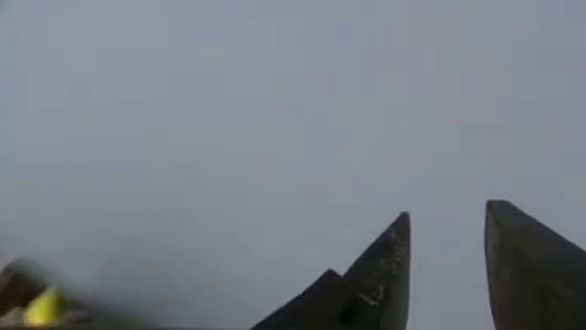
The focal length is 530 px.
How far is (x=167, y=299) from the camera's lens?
24.6 centimetres

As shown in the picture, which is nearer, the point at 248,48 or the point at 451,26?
the point at 451,26

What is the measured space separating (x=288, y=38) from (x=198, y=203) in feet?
0.29

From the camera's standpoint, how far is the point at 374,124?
0.23m

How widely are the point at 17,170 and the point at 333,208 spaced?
0.16 metres

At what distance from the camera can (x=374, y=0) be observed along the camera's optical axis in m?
0.25

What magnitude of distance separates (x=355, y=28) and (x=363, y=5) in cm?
1.2

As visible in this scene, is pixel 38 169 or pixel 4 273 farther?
pixel 38 169

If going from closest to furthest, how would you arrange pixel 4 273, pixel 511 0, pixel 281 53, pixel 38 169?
1. pixel 4 273
2. pixel 511 0
3. pixel 281 53
4. pixel 38 169

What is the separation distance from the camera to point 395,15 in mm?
241

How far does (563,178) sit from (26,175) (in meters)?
0.25

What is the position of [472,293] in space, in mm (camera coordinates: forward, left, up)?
(209, -73, -52)

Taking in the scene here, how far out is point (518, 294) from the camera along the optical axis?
7.8 cm

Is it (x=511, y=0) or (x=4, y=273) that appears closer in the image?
(x=4, y=273)

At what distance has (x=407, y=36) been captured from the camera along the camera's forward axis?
0.24m

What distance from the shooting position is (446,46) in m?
0.23

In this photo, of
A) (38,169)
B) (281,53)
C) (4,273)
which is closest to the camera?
(4,273)

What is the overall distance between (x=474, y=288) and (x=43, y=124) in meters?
0.22

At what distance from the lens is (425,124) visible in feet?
0.75

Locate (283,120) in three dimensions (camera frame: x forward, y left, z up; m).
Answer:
(0.247, 0.004, 0.021)

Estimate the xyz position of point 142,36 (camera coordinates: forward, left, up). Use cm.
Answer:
(27.8, 7.4, 6.5)

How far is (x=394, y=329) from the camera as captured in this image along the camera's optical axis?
0.214 feet

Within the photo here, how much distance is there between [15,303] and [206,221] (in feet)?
0.25
